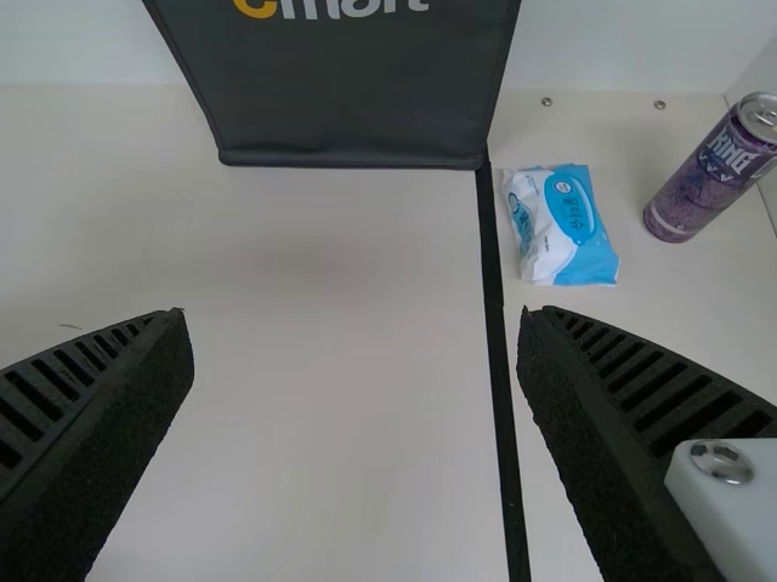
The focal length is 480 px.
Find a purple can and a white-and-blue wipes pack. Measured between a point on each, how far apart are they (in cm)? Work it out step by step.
Purple can: pixel (716, 169), depth ≈ 40.5 cm
White-and-blue wipes pack: pixel (565, 224), depth ≈ 44.5 cm
Offset across the image ≈ 12.5 cm
Depth offset = 44.5 − 40.5 = 4.0 cm
Straight-line distance = √(offset across the image² + depth offset²) = √(12.5² + 4.0²) = 13.1 cm
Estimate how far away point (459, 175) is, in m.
0.539
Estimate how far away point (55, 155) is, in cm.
54.3
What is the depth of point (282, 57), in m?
0.419
